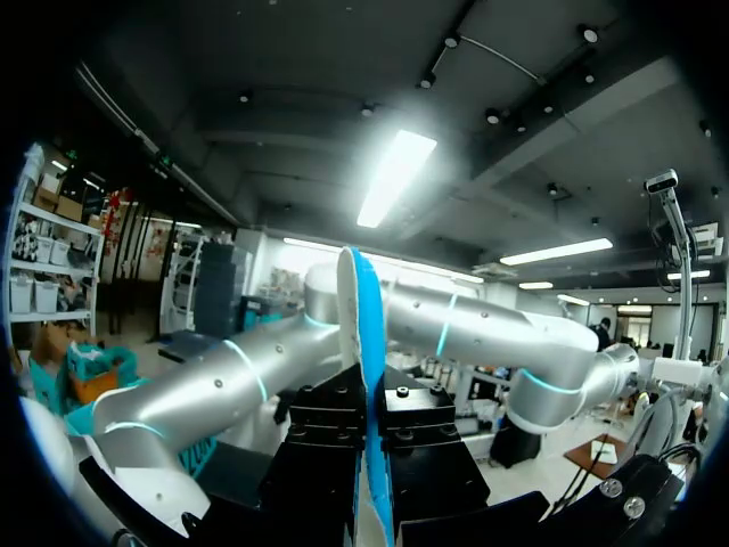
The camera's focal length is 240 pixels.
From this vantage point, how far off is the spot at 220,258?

About 5.1 feet

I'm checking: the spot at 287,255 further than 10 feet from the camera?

Yes

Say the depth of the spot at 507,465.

About 4.3 feet

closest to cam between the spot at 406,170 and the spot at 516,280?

The spot at 406,170

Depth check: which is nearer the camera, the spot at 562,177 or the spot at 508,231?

The spot at 562,177

